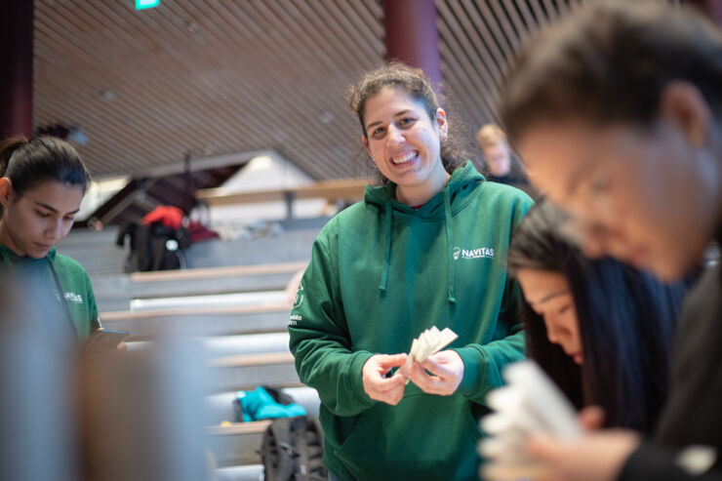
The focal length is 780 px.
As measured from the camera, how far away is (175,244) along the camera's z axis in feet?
20.2

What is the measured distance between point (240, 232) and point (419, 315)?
618 cm

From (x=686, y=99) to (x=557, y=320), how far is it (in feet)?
1.75

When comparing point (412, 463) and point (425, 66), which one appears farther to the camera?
point (425, 66)

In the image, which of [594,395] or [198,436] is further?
[594,395]

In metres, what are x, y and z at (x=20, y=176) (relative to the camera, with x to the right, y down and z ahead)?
(-0.88, -0.17, 2.01)

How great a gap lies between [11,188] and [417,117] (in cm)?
106

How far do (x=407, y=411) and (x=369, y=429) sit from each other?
9 centimetres

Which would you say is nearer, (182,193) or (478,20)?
(478,20)

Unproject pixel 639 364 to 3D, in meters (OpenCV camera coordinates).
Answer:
(0.37, 0.16, 1.02)

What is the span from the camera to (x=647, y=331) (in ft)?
3.42

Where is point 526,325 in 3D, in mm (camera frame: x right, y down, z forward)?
(264, 136, 1243)

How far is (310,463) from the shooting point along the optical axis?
9.42 feet

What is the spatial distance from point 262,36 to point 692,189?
8.02 m

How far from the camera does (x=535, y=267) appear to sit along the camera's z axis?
118 cm

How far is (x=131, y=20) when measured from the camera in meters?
7.35

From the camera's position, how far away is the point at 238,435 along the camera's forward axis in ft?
10.5

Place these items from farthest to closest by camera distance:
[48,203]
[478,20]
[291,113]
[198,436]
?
[291,113] > [478,20] > [48,203] > [198,436]

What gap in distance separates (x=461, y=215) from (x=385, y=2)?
5262 millimetres

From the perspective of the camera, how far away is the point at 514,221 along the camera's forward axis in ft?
5.71

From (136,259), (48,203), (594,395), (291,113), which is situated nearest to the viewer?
(594,395)

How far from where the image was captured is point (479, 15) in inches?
328

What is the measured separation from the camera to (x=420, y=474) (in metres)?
1.63
